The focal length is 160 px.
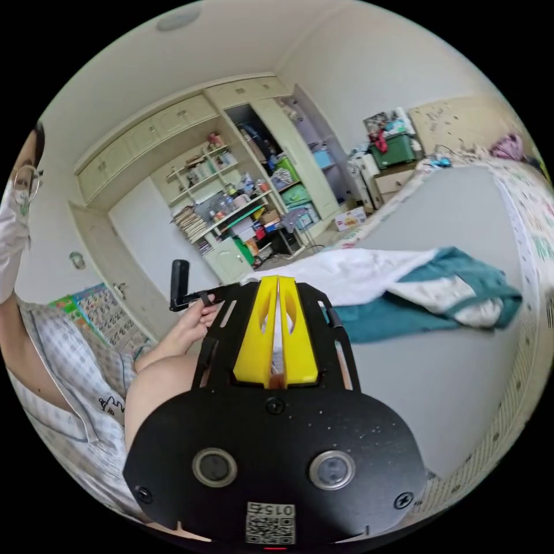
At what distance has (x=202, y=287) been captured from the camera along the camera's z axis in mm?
2491

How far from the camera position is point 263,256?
2765 millimetres

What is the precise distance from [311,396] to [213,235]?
89.17 inches

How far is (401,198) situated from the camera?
0.631 m

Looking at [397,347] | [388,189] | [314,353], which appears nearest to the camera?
[314,353]

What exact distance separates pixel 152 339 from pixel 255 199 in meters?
2.204

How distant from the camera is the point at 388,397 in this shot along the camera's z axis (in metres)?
0.134

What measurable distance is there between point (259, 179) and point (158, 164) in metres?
1.677

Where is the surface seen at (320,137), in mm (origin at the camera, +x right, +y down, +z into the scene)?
(719, -2384, 2062)

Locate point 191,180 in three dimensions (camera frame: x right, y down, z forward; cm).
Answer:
(-130.7, -149.6, 200.6)

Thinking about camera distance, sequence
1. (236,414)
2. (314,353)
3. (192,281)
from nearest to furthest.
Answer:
(236,414)
(314,353)
(192,281)

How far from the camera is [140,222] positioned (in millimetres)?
1953

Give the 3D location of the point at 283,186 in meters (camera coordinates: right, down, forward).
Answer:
(0.081, -1.306, 2.093)

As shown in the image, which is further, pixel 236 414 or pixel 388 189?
pixel 388 189

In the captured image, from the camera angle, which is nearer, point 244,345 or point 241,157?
point 244,345

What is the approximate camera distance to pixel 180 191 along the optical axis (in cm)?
206.7

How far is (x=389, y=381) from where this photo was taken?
0.150 metres

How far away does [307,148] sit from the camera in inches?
78.37

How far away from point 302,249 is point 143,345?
2387mm

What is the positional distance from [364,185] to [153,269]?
333.0 centimetres

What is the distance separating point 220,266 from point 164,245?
3.733 feet

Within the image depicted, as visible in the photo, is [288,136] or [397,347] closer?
[397,347]

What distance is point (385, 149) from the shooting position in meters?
1.207
